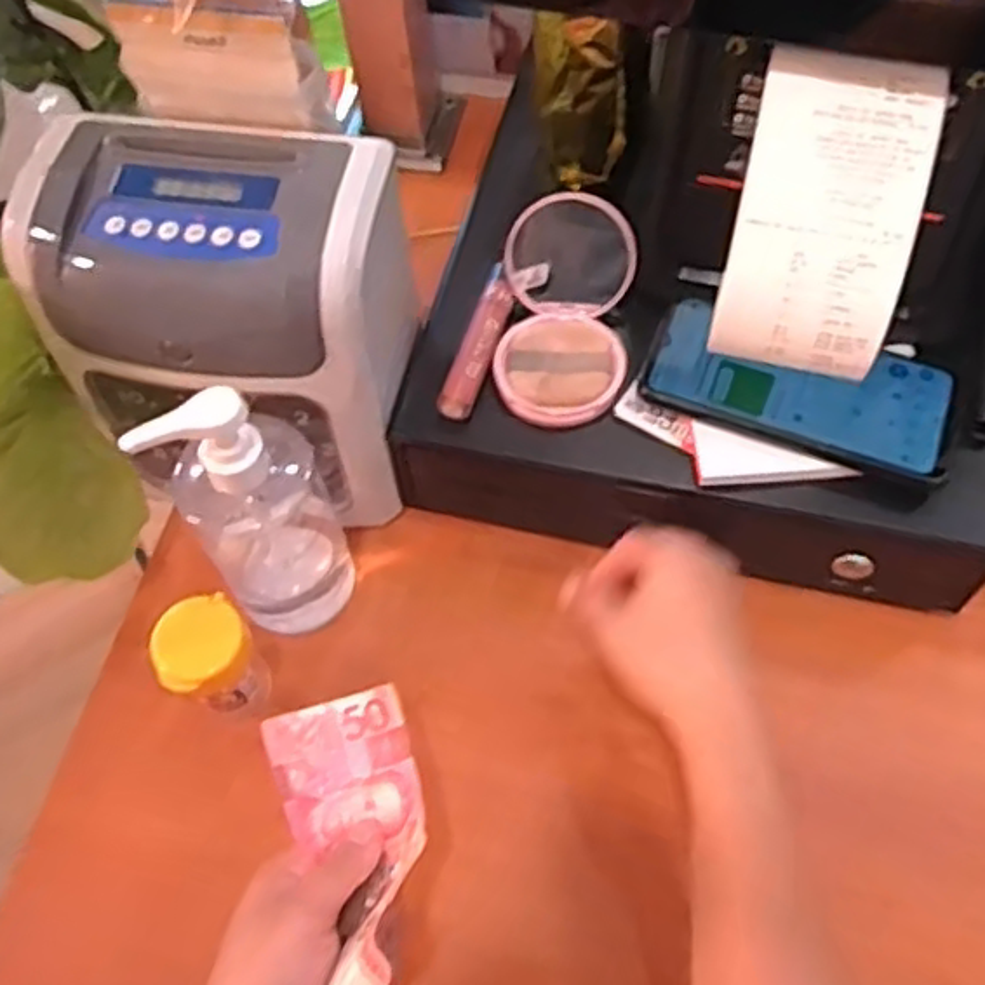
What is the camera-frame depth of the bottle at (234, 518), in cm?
52.2
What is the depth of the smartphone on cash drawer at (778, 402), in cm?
52.9
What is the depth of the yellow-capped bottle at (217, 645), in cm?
53.5
